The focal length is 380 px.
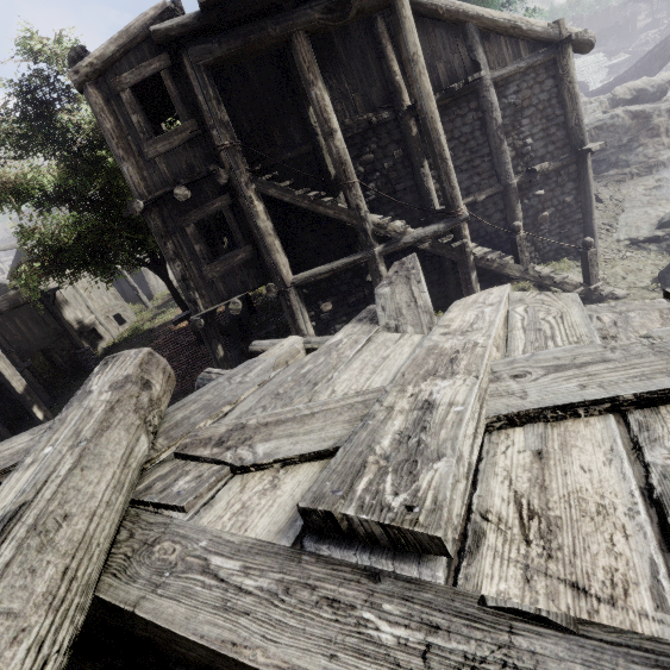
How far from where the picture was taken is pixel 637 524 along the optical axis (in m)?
1.06

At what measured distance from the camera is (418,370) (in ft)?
6.81

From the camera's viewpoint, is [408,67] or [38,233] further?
[38,233]

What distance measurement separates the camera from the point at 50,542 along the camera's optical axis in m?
1.14

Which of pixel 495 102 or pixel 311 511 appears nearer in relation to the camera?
pixel 311 511

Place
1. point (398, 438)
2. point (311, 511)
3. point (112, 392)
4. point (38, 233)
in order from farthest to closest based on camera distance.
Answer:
point (38, 233) → point (112, 392) → point (398, 438) → point (311, 511)

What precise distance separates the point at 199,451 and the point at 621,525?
66.1 inches

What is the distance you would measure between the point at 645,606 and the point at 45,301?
25.0m

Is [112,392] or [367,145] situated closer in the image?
[112,392]

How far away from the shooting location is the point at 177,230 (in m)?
8.85

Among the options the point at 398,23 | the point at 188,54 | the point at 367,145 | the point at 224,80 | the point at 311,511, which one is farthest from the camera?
the point at 367,145

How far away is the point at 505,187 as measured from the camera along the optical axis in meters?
11.6

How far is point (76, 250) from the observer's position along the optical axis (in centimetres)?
1267

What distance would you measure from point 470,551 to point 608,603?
0.32 m

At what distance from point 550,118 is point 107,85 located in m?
11.6

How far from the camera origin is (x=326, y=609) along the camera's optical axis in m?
1.06

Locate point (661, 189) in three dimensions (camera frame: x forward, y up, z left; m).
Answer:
(17.64, 6.61, -14.88)

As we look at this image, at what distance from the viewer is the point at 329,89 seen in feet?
33.4

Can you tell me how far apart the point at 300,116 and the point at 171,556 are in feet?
36.6

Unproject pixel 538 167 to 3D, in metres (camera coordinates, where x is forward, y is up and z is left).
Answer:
(11.22, 4.88, -5.92)

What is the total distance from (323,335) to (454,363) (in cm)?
1033

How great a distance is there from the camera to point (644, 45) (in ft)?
244

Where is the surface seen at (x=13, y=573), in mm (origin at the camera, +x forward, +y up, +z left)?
(1016, -647, 873)
